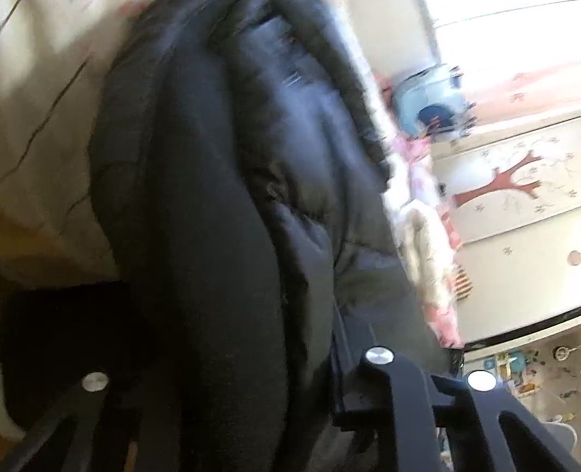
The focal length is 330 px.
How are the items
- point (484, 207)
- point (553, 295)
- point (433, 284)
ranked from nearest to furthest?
1. point (433, 284)
2. point (553, 295)
3. point (484, 207)

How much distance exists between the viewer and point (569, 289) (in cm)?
122.0

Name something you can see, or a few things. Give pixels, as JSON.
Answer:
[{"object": "black puffer jacket", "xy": [233, 228]}]

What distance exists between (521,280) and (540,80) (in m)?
1.023

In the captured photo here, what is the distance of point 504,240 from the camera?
1509 mm

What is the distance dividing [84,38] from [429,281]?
1.014 meters

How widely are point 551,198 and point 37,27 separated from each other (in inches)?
79.61

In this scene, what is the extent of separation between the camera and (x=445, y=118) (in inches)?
60.16

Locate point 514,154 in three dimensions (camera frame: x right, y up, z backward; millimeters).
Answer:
(1316, 449, -1606)

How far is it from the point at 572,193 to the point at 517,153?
16.63 inches

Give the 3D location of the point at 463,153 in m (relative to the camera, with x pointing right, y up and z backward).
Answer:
(1.050, 0.480, -1.795)

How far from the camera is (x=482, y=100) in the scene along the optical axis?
140.1cm

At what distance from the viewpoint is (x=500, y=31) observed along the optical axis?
1300mm

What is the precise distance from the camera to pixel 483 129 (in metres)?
1.571

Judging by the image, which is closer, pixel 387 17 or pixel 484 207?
pixel 387 17

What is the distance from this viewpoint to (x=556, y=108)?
1348 millimetres

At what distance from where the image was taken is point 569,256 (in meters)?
1.269

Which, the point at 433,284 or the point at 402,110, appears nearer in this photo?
the point at 433,284
